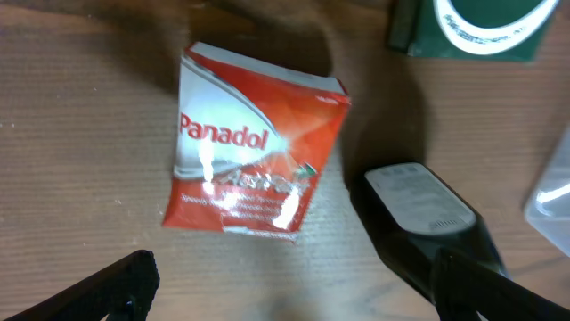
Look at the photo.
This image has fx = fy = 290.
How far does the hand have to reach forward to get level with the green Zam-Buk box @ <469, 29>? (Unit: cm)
approx. 6.3 centimetres

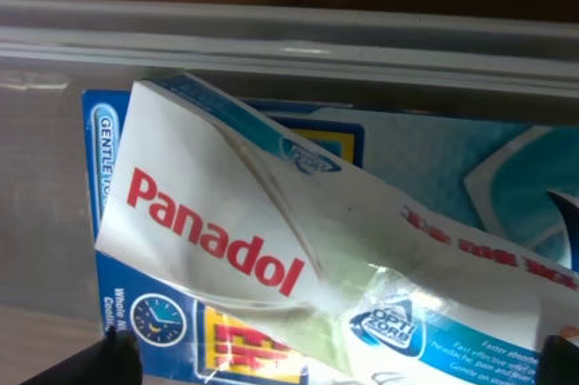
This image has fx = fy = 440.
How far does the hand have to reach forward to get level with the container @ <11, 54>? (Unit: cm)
approx. 10.6 centimetres

